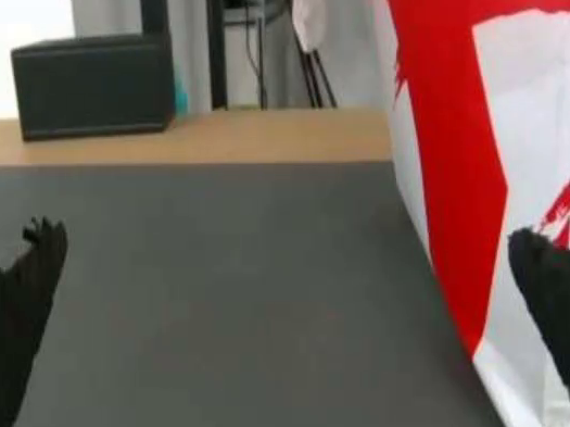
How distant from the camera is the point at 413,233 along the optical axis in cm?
42.4

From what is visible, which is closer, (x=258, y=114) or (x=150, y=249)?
(x=150, y=249)

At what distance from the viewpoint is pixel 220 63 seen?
5.030 ft

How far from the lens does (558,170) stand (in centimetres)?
19.8

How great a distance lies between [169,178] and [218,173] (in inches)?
2.04

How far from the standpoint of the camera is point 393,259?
0.39m

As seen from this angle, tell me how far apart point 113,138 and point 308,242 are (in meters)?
0.40

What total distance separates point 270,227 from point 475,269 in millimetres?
224

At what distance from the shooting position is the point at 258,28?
1.98m

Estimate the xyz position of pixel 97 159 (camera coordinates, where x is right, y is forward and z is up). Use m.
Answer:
(-0.230, 0.631, 0.050)

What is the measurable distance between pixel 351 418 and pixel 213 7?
52.76 inches

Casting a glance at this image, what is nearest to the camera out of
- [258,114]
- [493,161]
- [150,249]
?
[493,161]

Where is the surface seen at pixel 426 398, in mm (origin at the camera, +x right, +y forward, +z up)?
(69, 266, -69)

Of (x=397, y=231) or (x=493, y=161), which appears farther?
(x=397, y=231)

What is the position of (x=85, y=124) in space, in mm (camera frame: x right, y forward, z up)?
(-278, 717, 93)

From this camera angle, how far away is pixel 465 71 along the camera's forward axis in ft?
0.72

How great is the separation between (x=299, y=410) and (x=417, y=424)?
56mm

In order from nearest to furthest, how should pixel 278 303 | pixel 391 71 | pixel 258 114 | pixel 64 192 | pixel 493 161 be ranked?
pixel 493 161, pixel 391 71, pixel 278 303, pixel 64 192, pixel 258 114

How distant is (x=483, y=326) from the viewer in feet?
0.79

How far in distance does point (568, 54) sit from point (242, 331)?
0.650 feet

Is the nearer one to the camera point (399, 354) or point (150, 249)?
point (399, 354)

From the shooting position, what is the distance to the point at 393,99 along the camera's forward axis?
0.28 m

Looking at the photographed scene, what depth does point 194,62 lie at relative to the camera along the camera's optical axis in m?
1.50
